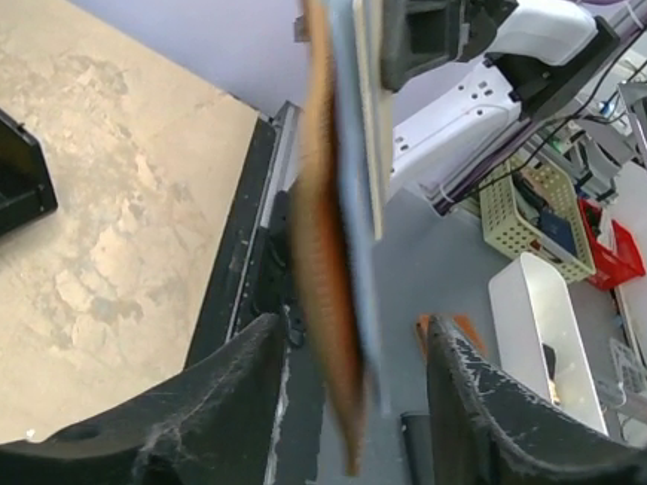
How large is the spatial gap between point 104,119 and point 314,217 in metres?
0.650

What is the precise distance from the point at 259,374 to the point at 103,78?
70.0cm

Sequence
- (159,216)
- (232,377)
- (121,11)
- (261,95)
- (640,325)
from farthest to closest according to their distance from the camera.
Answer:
(640,325) > (261,95) > (121,11) > (159,216) > (232,377)

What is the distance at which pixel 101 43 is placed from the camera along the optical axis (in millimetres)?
761

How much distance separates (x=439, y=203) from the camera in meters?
0.964

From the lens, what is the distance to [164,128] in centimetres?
73.5

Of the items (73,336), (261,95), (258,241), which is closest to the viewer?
(73,336)

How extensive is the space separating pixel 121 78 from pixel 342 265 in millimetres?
711

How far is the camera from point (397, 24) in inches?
7.56

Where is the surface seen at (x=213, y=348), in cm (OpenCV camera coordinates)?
(-10.8, 10.6, 59.5)

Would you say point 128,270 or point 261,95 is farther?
point 261,95

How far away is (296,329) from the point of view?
0.651 meters

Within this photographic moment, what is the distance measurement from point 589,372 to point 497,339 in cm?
13.6

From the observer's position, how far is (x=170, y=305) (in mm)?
595

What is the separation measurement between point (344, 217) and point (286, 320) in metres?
0.540

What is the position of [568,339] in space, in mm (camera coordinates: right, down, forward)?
(368, 146, 834)

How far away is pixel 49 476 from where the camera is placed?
0.149ft

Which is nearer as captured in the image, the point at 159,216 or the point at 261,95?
the point at 159,216

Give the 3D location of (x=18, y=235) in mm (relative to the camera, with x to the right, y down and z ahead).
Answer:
(-273, -6, 551)

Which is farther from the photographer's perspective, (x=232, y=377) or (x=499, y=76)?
(x=499, y=76)

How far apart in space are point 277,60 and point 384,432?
53.4 cm

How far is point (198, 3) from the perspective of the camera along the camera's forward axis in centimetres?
79.4

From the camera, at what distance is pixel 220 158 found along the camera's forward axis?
0.762m
